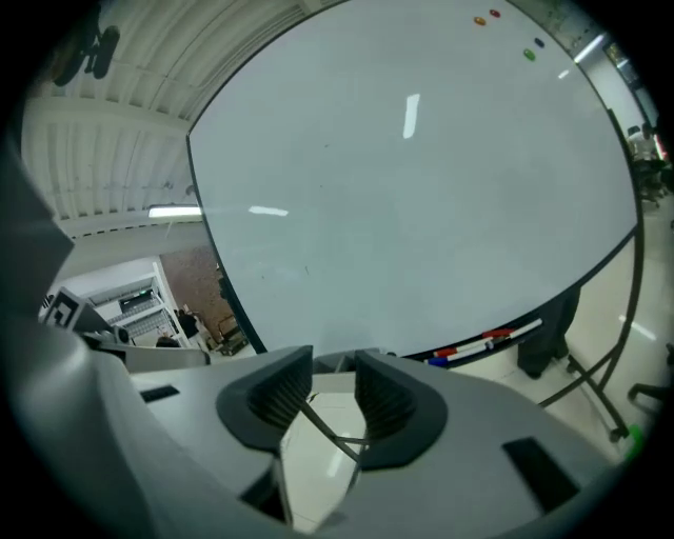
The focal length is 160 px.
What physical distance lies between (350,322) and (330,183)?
252 millimetres

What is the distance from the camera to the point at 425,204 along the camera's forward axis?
20.6 centimetres

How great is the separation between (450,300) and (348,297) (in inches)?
6.83

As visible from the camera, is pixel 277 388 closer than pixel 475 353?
Yes

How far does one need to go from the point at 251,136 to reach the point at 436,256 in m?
0.447

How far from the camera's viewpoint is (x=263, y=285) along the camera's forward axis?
13.86 inches

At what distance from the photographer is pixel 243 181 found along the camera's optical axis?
1.001ft

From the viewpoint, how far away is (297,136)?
0.242 metres

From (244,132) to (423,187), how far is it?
0.407 m

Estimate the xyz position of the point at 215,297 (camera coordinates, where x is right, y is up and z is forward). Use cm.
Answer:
(-335.1, -81.0, 374.8)

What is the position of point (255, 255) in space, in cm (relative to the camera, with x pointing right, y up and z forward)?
(-18.5, 2.9, 33.9)

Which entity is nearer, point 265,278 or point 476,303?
point 476,303

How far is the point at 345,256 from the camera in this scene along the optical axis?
0.266 m

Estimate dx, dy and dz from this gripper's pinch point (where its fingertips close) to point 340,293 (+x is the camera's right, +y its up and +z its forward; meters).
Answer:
(0.014, 0.007, 0.180)

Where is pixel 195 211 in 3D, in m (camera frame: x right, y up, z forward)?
(-2.067, 0.835, 1.804)

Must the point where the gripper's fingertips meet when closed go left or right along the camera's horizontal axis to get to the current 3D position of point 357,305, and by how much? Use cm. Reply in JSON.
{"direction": "right", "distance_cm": 4.4}

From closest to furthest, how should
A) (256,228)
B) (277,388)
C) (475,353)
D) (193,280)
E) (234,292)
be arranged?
(277,388) → (475,353) → (256,228) → (234,292) → (193,280)

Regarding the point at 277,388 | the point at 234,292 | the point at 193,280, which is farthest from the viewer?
the point at 193,280

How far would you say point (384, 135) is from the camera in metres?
0.198

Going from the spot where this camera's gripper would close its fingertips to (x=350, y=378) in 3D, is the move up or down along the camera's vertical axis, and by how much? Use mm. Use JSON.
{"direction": "down", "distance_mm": 141}

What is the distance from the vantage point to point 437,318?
0.237 m

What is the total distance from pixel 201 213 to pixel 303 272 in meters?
0.406

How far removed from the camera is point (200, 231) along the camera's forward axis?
108.54 inches

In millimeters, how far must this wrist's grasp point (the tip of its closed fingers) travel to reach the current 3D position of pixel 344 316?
194

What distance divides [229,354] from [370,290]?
13.813 feet

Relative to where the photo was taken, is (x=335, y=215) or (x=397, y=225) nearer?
(x=397, y=225)

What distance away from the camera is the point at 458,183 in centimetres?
18.1
